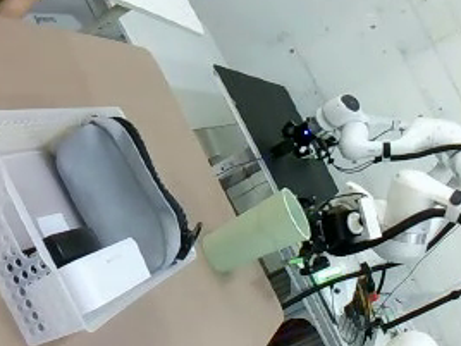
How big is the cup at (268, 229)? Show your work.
True size ≈ 16.8 cm
Edges: (211, 263), (301, 210)
Size in the image = √((301 - 211)² + (263 - 210)²) = 104 px
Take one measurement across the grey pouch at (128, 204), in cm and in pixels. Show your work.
True size ≈ 18.4 cm
Edges: (79, 128), (168, 265)
Size in the image = √((168 - 79)² + (265 - 128)²) = 163 px
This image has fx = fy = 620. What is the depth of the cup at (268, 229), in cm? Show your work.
Distance from the camera = focal length × true size / size in the image = 620 × 16.8 / 104 = 100.2 cm
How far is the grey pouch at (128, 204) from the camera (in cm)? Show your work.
Distance from the camera = focal length × true size / size in the image = 620 × 18.4 / 163 = 70.0 cm
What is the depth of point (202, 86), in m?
1.914
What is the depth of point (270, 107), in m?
2.368
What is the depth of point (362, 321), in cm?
238.9
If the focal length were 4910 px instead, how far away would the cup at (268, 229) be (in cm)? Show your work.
Distance from the camera = focal length × true size / size in the image = 4910 × 16.8 / 104 = 793.2 cm
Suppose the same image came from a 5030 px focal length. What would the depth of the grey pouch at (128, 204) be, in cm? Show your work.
Distance from the camera = focal length × true size / size in the image = 5030 × 18.4 / 163 = 567.8 cm
